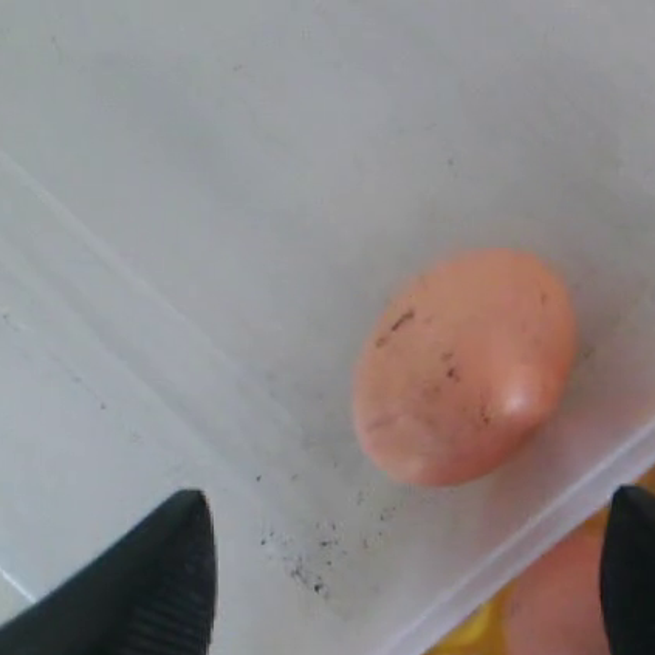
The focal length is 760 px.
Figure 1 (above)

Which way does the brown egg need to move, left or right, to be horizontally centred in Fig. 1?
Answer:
left
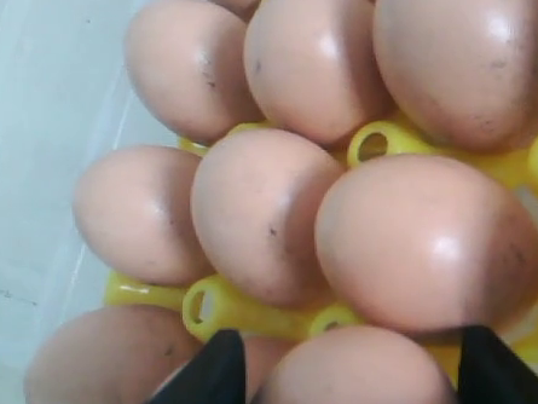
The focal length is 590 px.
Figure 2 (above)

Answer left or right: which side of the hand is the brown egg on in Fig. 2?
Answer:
right
